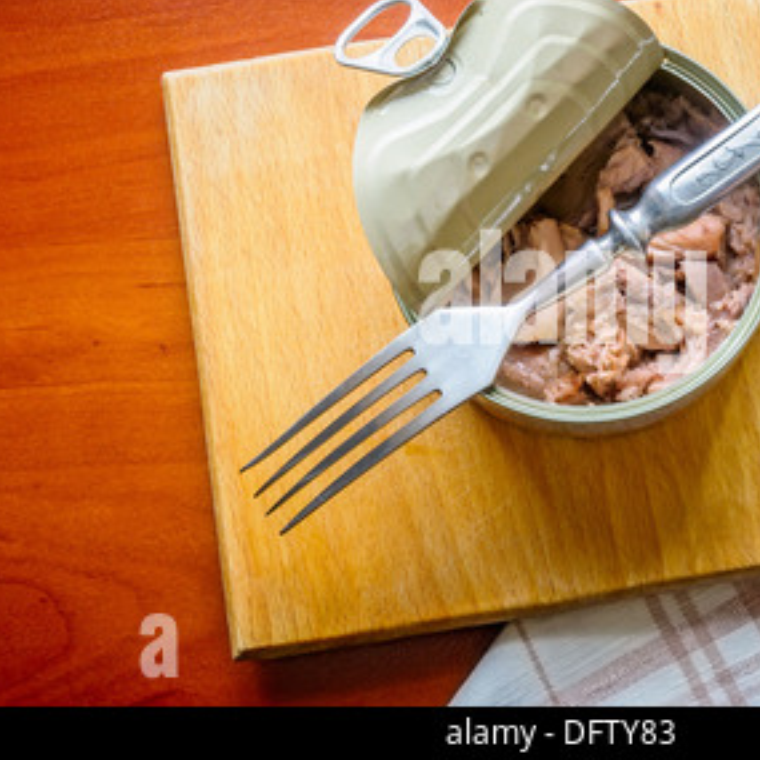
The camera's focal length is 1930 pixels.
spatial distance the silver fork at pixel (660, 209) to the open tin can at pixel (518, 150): 0.036 m
